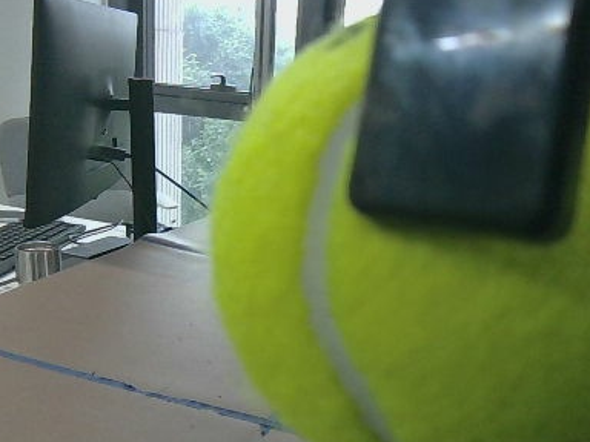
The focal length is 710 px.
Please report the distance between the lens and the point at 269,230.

Roughly 14 cm from the viewpoint.

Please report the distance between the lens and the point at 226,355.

Roughly 71 cm from the viewpoint.

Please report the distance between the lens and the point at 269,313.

Roughly 14 cm from the viewpoint.

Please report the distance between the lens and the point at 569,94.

Roughly 11 cm from the viewpoint.

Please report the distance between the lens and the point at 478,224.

Roughly 11 cm from the viewpoint.

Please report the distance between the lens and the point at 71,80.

Roughly 106 cm from the viewpoint.

